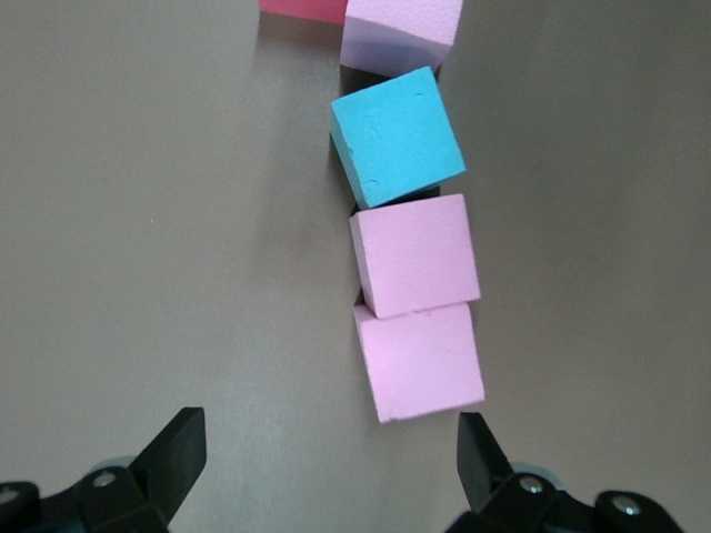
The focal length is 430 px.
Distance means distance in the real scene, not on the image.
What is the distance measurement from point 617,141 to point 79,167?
0.37m

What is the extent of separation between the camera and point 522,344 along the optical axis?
31.1 cm

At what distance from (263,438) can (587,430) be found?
0.24m

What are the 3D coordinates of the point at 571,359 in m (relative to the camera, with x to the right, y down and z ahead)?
(0.156, 0.065, 0.314)

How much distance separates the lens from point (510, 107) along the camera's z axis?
0.982 feet

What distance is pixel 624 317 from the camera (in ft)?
1.03

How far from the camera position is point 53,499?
4.12 inches

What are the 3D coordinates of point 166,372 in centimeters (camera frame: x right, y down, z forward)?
(-13.2, 6.9, 29.4)

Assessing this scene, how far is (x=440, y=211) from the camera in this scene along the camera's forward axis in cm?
23.7

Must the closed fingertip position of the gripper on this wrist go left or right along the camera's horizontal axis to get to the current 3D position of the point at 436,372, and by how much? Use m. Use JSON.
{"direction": "right", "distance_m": 0.054}

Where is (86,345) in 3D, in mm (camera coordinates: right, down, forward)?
(-184, 50, 289)

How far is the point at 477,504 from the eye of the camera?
0.12 m

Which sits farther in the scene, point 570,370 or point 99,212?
point 570,370

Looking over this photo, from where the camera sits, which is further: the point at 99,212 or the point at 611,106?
the point at 611,106

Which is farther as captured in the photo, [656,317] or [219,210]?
[656,317]

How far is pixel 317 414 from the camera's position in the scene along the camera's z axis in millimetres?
303

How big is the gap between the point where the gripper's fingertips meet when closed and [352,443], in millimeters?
155

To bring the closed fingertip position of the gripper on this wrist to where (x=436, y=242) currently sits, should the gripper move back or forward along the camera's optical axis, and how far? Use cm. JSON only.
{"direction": "forward", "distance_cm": 7.4}

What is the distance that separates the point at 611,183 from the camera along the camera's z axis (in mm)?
308

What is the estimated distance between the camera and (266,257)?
29.4cm

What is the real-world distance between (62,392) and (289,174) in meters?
0.21

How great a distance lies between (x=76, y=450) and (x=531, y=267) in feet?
1.12

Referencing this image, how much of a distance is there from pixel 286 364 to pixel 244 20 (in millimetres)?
233

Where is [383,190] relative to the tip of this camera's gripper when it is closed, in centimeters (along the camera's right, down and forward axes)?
(2.4, -10.7, 7.4)

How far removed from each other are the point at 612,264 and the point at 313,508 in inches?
10.99
